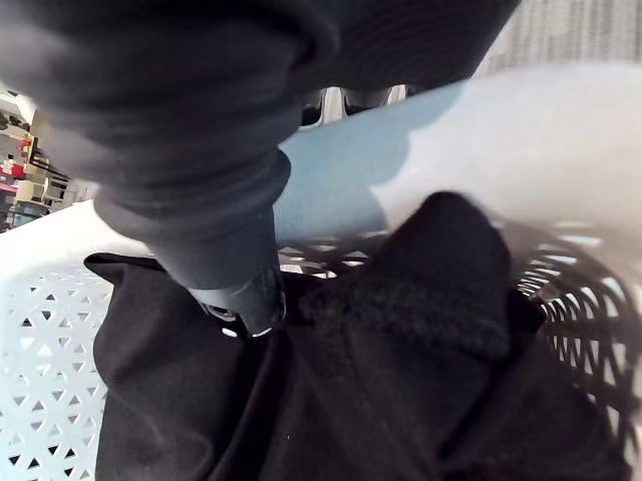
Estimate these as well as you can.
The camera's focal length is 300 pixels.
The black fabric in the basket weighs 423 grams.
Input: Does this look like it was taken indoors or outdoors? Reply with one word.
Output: Indoors
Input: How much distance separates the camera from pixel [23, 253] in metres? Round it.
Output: Approximately 0.14 metres
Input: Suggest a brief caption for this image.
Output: Gripper reaching into a laundry basket
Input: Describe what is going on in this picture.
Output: A dark gripper reaches down into a white plastic basket with patterned holes in its sides. Black fabric lies in the basket, right where the gripper's tip is. A cluttered room is partly visible in the background at the left.
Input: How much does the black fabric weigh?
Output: 423 grams
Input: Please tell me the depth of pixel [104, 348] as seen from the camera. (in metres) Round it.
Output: Approximately 0.11 metres
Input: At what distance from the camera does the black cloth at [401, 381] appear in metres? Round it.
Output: Approximately 0.06 metres
